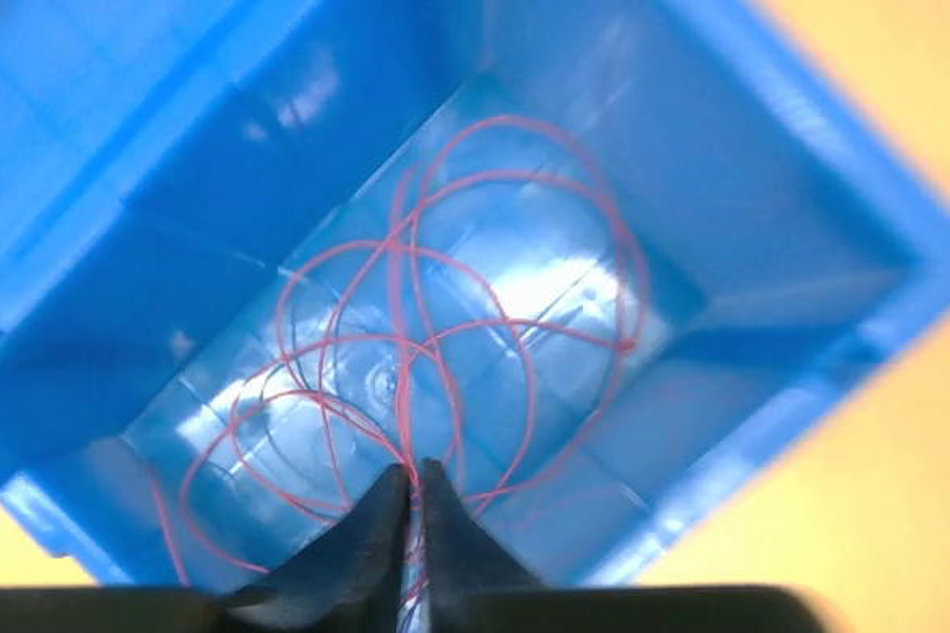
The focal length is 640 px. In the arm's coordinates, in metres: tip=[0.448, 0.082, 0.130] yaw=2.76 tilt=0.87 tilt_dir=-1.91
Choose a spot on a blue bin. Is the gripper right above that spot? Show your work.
Blue bin: pixel (132, 166)
Where the gripper would land: (439, 441)
Error right in the picture: about -0.058 m
Error up in the picture: about 0.069 m
Picture right, in the arm's axes = (cos(yaw), sin(yaw)) = (cos(2.76), sin(2.76)) = (-0.928, 0.372)
Picture up, in the arm's axes = (-sin(yaw), cos(yaw)) = (-0.372, -0.928)
Move = error right * picture right + error up * picture up = -0.058 * (-0.928, 0.372) + 0.069 * (-0.372, -0.928) = (0.028, -0.086) m
Target = tip + move = (0.448, 0.082) + (0.028, -0.086) = (0.476, -0.004) m
Distance to move = sqrt(0.028^2 + (-0.086)^2) = 0.090 m
Lined up (within 0.02 m)? 0.090 >= 0.02, so no
